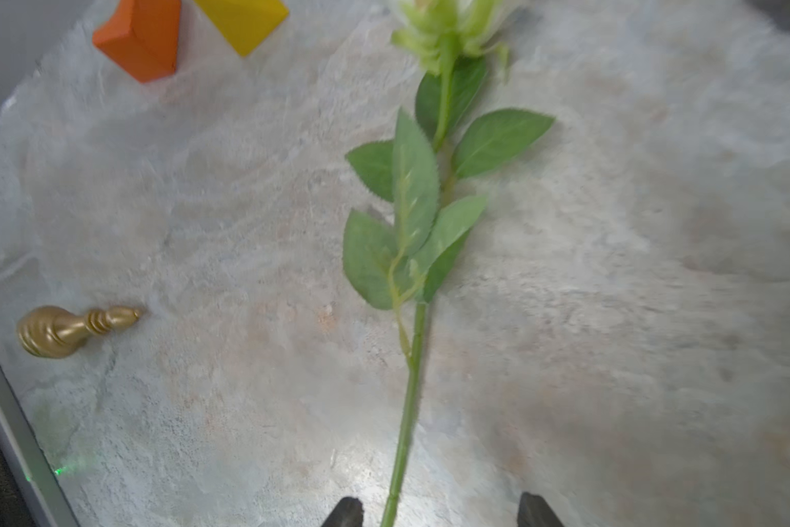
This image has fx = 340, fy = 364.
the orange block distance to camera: 9.2 in
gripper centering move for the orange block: 8.2 in to the left / 5.4 in up
